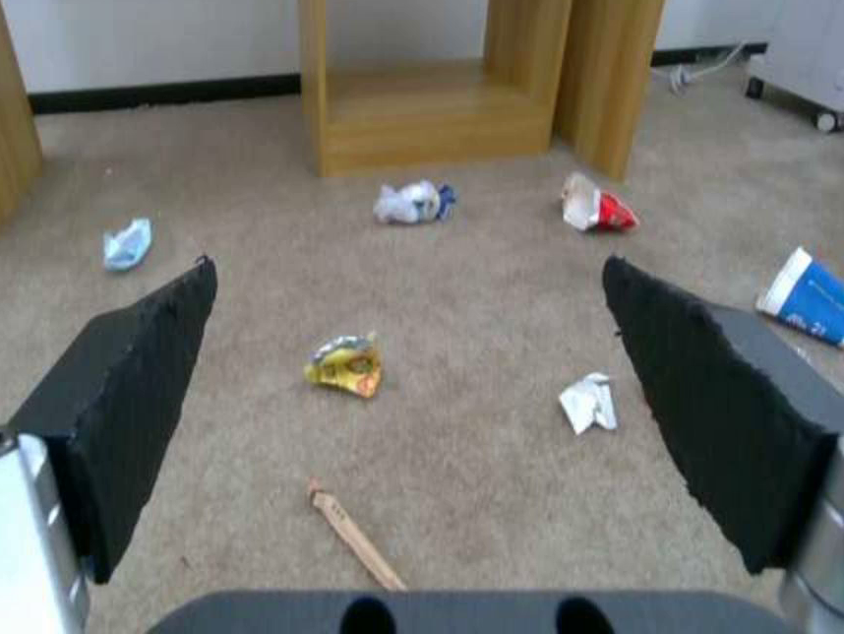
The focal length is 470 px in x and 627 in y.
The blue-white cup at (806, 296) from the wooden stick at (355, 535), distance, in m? 0.735
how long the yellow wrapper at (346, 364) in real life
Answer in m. 0.105
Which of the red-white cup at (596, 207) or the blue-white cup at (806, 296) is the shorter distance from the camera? blue-white cup
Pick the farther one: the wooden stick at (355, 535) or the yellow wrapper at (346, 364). yellow wrapper
